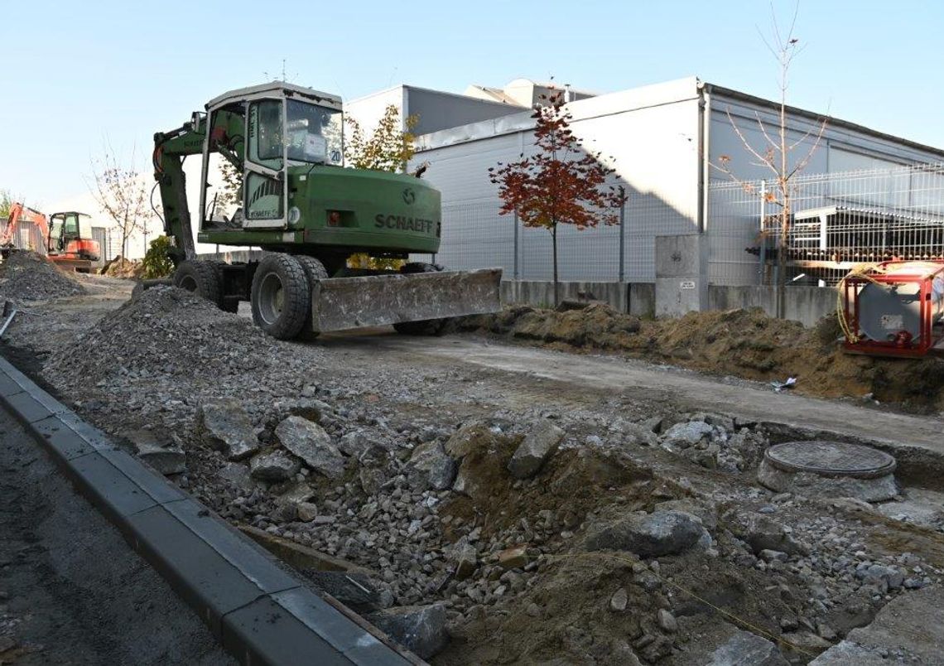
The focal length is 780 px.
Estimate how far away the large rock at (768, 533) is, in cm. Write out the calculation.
Opposite edges: (729, 516), (803, 555)
Real size ≈ 39.8 cm
Size in the image = √((803 - 729)² + (555 - 516)²) = 84 px
Depth = focal length × real size / size in the image = 780 × 39.8 / 84 = 369.6 cm
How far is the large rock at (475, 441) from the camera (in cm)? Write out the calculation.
Opposite edges: (446, 452), (499, 429)
Real size ≈ 36.6 cm
Size in the image = √((499 - 446)² + (452 - 429)²) = 58 px
Depth = focal length × real size / size in the image = 780 × 36.6 / 58 = 492.2 cm
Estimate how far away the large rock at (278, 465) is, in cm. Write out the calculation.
Opposite edges: (250, 474), (298, 463)
Real size ≈ 31.9 cm
Size in the image = √((298 - 250)² + (474 - 463)²) = 49 px
Depth = focal length × real size / size in the image = 780 × 31.9 / 49 = 507.8 cm
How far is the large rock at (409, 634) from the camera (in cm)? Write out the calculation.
Opposite edges: (366, 617), (446, 617)
Real size ≈ 31.9 cm
Size in the image = 446 - 366 = 80 px
Depth = focal length × real size / size in the image = 780 × 31.9 / 80 = 311.0 cm
